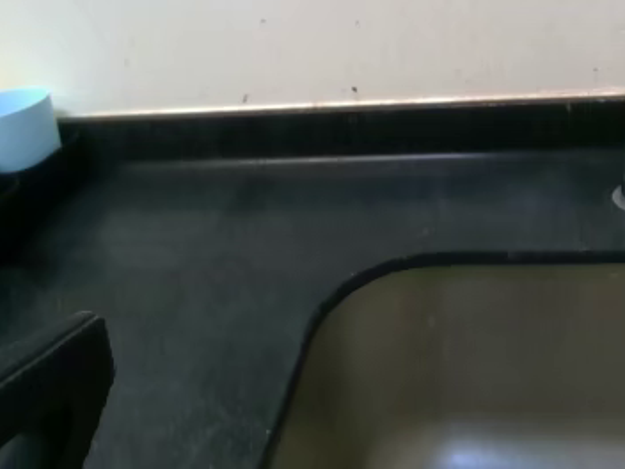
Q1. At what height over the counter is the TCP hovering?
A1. 17.0 cm

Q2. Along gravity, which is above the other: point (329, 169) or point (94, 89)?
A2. Point (94, 89)

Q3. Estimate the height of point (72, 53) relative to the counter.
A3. 11.1 cm

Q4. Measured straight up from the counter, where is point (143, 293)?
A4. 0.0 cm

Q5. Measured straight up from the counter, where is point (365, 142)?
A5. 1.9 cm

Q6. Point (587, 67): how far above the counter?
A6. 7.4 cm

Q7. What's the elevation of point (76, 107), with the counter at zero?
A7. 6.0 cm

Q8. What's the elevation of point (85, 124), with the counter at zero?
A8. 5.0 cm

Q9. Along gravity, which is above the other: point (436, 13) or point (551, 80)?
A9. Point (436, 13)

